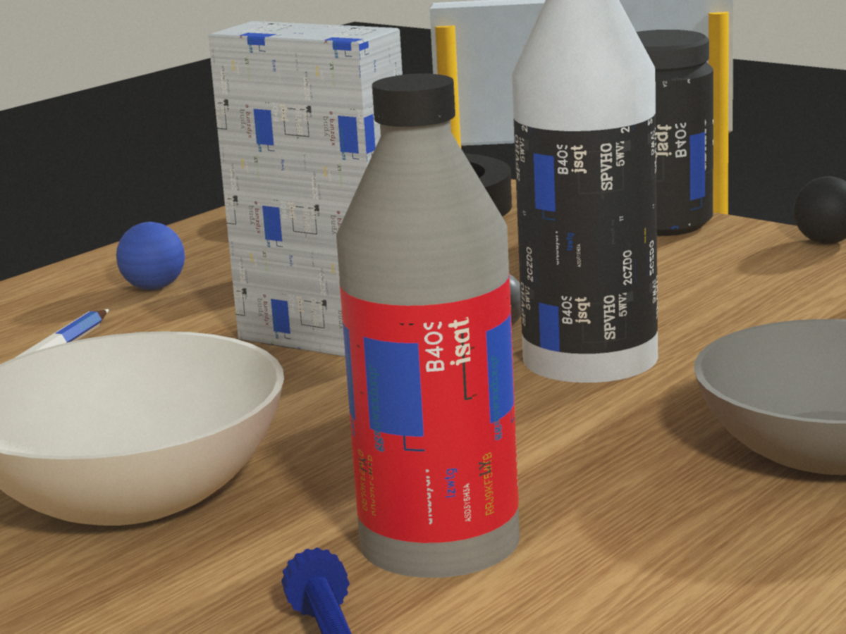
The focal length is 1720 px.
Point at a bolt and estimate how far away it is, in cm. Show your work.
Location: (318, 588)
Opposite edges: (284, 592), (346, 590)
Apparent span = sqrt((346 - 284)**2 + (592 - 590)**2) = 62 px
Physical span ~ 2.3 cm
Distance = focal length * physical span / apparent span = 1720 * 2.3 / 62 = 63.8 cm
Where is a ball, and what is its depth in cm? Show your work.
Location: (822, 210)
Opposite edges: (819, 177), (819, 242)
Apparent span = 242 - 177 = 65 px
Physical span ~ 3.8 cm
Distance = focal length * physical span / apparent span = 1720 * 3.8 / 65 = 100.6 cm
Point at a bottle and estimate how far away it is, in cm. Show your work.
Location: (428, 345)
Opposite edges: (414, 74), (437, 577)
Apparent span = sqrt((437 - 414)**2 + (577 - 74)**2) = 504 px
Physical span ~ 19.1 cm
Distance = focal length * physical span / apparent span = 1720 * 19.1 / 504 = 65.2 cm
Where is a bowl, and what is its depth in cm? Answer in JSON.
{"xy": [130, 415], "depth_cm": 78.8}
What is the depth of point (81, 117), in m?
5.746
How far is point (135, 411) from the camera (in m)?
0.789
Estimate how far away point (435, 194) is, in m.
0.619
